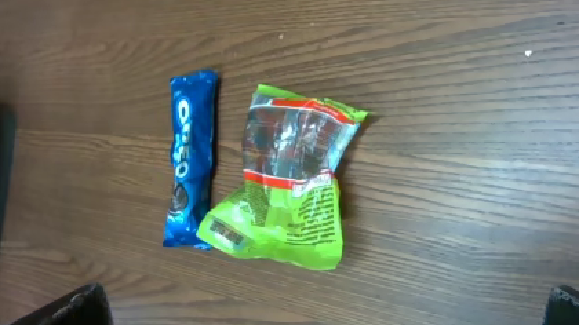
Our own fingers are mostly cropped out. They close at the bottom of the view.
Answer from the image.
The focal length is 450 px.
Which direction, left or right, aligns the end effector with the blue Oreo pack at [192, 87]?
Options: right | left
left

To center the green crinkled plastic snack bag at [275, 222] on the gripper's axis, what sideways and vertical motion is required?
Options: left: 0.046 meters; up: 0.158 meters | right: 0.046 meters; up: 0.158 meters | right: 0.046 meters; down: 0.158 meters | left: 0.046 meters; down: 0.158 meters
left: 0.046 meters; down: 0.158 meters

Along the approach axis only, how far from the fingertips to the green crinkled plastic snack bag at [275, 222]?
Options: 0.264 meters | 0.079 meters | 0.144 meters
0.264 meters

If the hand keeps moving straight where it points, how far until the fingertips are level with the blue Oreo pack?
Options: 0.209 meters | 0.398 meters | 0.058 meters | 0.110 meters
0.398 meters

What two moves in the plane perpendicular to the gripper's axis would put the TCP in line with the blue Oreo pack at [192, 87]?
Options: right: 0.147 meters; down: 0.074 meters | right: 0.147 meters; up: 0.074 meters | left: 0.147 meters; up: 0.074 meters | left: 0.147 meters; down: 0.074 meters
left: 0.147 meters; down: 0.074 meters

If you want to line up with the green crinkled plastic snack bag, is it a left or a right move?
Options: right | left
left

